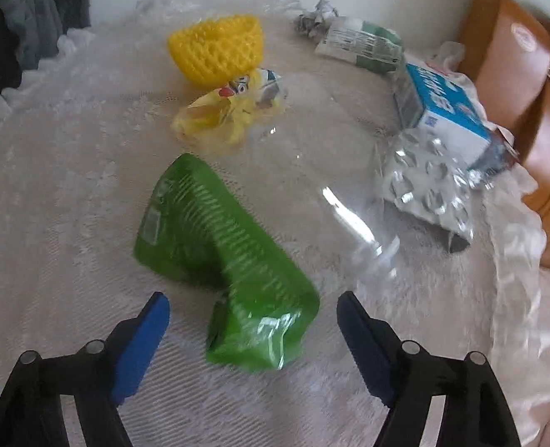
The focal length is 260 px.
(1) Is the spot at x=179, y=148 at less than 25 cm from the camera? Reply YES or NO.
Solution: YES
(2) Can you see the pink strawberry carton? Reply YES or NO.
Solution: NO
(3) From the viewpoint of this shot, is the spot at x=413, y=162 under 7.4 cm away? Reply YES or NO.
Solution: NO
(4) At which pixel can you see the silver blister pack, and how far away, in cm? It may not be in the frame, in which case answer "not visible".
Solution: x=428, y=188, 13.5 cm
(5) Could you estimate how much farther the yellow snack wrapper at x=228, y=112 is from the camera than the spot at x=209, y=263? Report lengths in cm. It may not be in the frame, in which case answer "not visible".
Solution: 4.4
